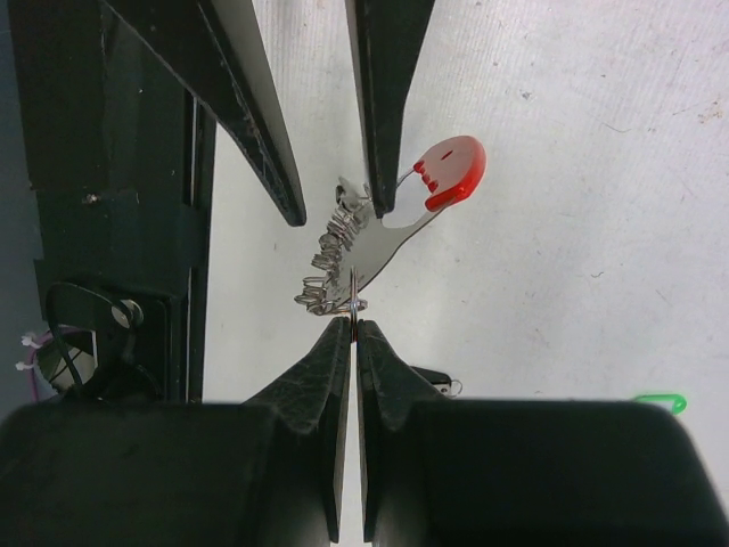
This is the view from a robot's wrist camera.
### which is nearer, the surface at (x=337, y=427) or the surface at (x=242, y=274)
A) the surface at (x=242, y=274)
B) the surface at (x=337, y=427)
B

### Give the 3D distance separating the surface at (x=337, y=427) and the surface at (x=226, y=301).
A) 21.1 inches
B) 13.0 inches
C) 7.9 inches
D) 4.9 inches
B

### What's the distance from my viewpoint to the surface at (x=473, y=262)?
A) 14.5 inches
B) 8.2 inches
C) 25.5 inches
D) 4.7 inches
A

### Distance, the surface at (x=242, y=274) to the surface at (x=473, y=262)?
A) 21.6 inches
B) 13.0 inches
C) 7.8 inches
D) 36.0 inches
C

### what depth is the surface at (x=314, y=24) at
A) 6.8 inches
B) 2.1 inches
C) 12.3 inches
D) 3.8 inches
C

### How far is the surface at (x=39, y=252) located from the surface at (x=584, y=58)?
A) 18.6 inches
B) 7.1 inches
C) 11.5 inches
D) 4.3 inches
A

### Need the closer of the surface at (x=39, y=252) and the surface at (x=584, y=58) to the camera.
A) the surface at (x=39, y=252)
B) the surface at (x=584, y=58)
B

